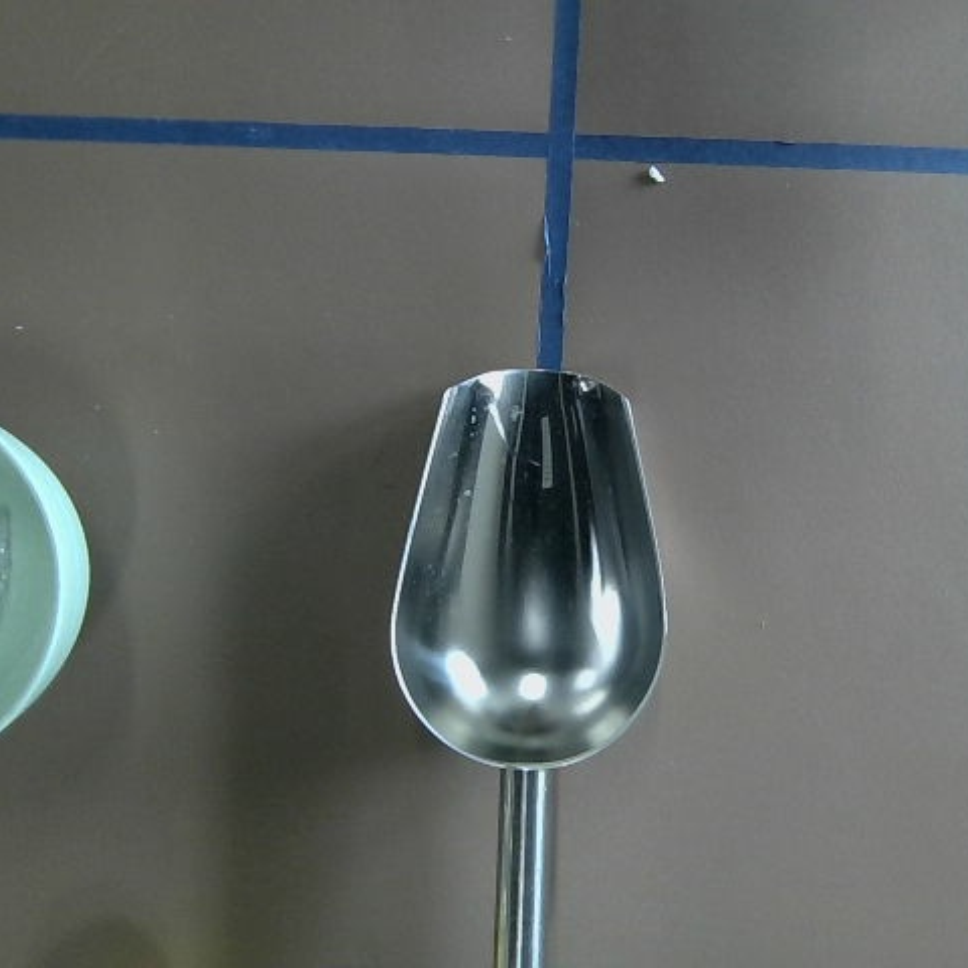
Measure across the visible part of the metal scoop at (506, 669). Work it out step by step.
Physical size ≈ 9.3 cm
Edge pixels: (396, 669), (656, 669)
Size in the image = 656 - 396 = 260 px
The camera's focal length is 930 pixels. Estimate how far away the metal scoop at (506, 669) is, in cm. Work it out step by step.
Depth = focal length * physical size / size in the image = 930 * 9.3 / 260 = 33.3 cm
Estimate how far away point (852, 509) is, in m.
0.37
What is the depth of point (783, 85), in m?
0.38
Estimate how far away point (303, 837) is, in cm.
37.6
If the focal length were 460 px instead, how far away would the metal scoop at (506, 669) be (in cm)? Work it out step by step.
Depth = focal length * physical size / size in the image = 460 * 9.3 / 260 = 16.5 cm
